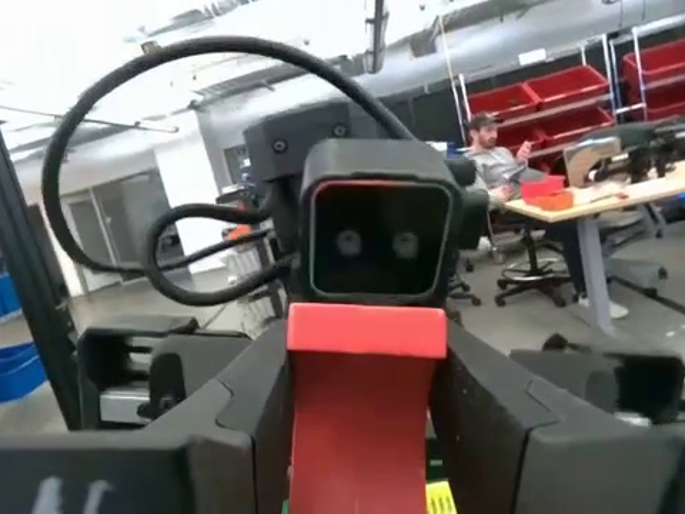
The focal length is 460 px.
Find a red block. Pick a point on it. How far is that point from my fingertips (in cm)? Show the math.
Where the fingertips would meet: pixel (352, 339), depth: about 10.9 cm
Red block: pixel (367, 350), depth: about 8.7 cm
Ahead = object depth - fingertip depth = 8.7 - 10.9 = -2.2 cm
Right of the fingertips: about 0.1 cm
Down from the fingertips: about -0.2 cm
Total distance = sqrt(ahead^2 + right^2 + down^2) = sqrt((-2.2)^2 + 0.1^2 + (-0.2)^2) = 2.2 cm
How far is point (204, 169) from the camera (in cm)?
486.9
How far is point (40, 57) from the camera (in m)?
3.81
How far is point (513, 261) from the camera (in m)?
3.74
